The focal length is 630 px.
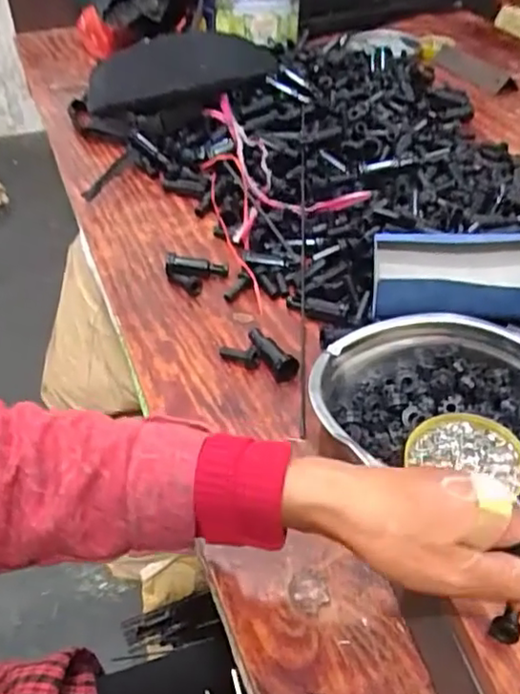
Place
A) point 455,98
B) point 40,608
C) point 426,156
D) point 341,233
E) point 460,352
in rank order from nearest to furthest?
1. point 460,352
2. point 341,233
3. point 426,156
4. point 455,98
5. point 40,608

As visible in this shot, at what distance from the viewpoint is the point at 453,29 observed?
1.613 meters

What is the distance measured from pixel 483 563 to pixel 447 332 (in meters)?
0.268

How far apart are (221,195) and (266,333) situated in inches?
11.49

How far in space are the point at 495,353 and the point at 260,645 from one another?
0.302 metres

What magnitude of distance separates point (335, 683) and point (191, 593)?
2.942ft

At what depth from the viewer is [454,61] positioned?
1.235 meters

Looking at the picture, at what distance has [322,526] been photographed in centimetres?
30.8

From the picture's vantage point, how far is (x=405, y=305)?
0.563 meters

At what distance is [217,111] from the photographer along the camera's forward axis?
90.0 centimetres

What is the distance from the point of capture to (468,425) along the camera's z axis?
47.6cm

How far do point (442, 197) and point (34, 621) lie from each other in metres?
1.072

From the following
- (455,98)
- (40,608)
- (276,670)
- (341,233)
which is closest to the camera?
(276,670)

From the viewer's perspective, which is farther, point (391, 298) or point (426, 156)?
point (426, 156)

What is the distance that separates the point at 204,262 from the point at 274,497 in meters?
0.440

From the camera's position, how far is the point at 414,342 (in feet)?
1.814

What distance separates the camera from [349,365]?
541 mm

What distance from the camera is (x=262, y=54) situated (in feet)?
3.082

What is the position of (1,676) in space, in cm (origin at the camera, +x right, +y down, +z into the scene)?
(-23.1, 29.5, 53.5)

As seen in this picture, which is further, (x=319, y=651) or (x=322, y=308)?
(x=322, y=308)

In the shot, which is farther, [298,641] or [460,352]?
[460,352]

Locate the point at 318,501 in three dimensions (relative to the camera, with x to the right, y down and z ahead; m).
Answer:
(0.029, 0.077, 0.306)

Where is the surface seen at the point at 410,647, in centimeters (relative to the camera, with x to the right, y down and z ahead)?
(9.7, 19.3, 38.5)
